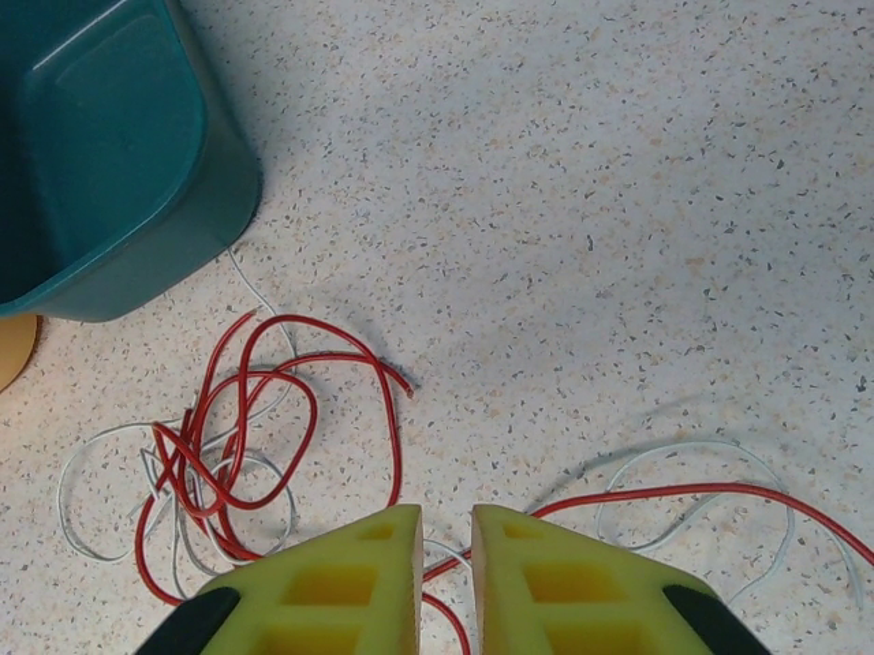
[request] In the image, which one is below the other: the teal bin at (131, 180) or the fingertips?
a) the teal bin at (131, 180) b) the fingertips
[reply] b
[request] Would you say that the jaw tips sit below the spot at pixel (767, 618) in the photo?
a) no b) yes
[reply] a
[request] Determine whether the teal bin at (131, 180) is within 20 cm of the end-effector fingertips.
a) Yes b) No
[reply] b
